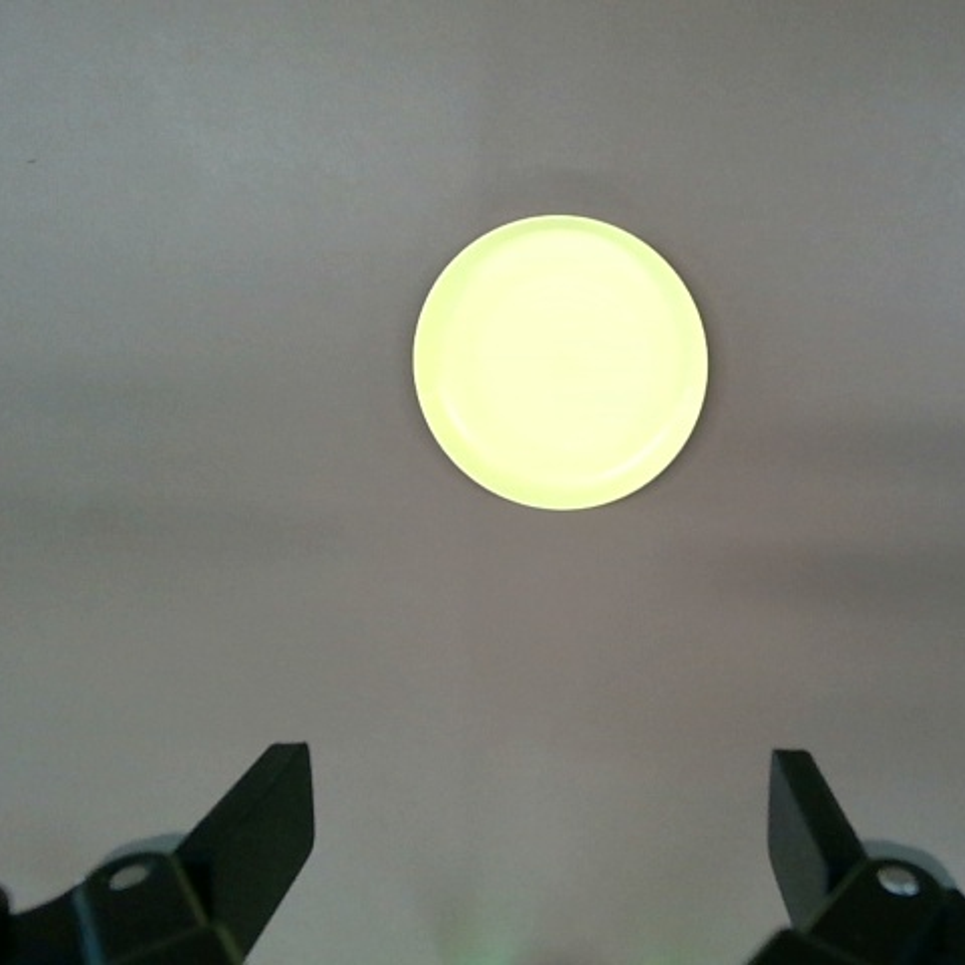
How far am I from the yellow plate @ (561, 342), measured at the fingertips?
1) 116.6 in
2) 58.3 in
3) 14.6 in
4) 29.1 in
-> 3)
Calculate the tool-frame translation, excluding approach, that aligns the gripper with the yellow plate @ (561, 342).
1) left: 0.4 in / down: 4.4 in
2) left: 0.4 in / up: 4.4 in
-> 2)
